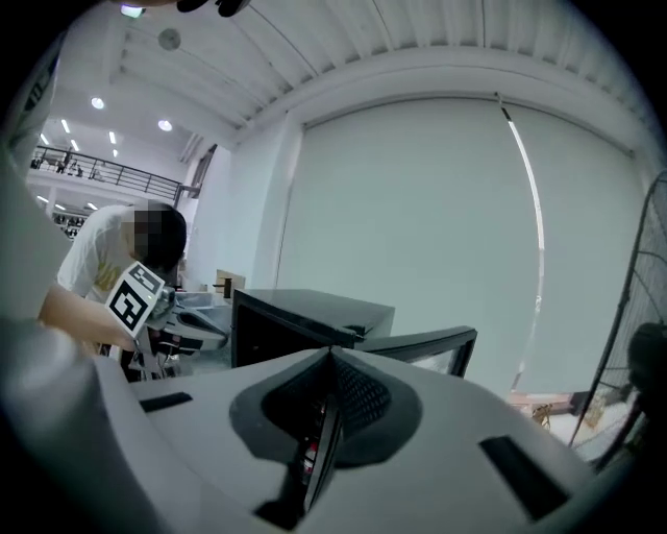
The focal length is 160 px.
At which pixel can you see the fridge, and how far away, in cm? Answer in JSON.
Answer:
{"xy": [302, 318], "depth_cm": 25.2}

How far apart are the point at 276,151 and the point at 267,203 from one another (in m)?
0.478

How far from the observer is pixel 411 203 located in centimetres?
78.0

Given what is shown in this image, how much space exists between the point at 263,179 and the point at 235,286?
0.888 meters

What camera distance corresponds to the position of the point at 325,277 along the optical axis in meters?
1.010

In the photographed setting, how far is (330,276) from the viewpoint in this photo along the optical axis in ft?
3.254

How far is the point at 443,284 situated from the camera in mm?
686

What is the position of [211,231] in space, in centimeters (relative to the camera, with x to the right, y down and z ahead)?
(-148.1, -43.8, 158.2)

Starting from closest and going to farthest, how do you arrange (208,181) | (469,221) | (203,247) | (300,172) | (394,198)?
(469,221)
(394,198)
(300,172)
(203,247)
(208,181)

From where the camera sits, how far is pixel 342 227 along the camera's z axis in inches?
38.39

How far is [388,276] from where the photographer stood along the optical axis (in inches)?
32.41

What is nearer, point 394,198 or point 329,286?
point 394,198

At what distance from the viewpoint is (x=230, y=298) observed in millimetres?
1115

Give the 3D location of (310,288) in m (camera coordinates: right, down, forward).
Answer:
(-0.168, 0.143, 1.065)

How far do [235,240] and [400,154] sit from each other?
142.8 cm

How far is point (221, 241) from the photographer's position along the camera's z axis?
4.555 feet

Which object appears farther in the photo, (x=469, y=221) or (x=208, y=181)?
(x=208, y=181)

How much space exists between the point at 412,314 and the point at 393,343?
648mm
